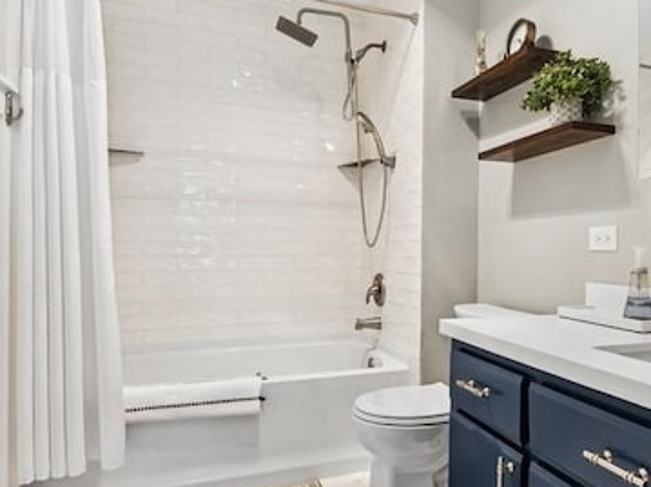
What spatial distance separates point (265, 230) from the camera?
3.46 meters

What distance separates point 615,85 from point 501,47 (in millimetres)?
834

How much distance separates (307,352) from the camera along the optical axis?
3346 mm

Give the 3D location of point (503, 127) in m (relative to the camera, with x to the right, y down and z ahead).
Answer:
(0.86, -0.56, 2.47)

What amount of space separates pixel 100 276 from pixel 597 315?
187cm

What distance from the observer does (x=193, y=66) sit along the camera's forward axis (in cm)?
340

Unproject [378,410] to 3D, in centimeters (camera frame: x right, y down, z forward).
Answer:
(20, 62, 198)

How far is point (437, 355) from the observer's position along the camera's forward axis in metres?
2.60

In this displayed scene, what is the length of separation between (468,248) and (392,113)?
35.7 inches

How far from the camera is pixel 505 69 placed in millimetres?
2159

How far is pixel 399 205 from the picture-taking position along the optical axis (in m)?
2.88

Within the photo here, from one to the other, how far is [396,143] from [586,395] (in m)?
2.09

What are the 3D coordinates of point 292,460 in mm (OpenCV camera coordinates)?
(-136, 1013, 2537)

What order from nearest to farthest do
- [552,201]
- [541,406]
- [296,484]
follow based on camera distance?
[541,406] < [552,201] < [296,484]

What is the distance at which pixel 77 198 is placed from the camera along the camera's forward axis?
225 centimetres

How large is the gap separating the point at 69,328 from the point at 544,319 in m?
1.75

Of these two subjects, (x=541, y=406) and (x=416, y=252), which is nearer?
(x=541, y=406)

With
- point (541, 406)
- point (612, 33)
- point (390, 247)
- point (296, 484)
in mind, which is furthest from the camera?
point (390, 247)

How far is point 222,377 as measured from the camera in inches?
127

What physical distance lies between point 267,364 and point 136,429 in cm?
100

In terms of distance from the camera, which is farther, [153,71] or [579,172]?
[153,71]

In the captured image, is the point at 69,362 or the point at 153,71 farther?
the point at 153,71

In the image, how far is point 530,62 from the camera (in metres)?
2.08
